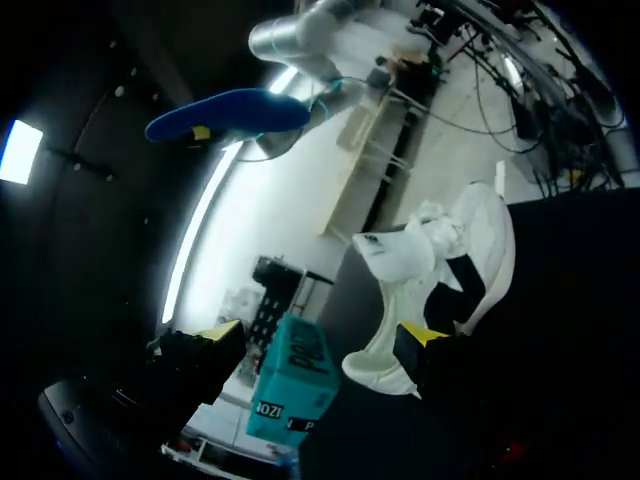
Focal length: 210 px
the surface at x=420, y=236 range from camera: 0.2 m
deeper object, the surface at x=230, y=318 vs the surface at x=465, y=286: the surface at x=230, y=318
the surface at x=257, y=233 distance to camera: 3.1 m
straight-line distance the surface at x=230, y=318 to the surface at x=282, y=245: 1.5 m
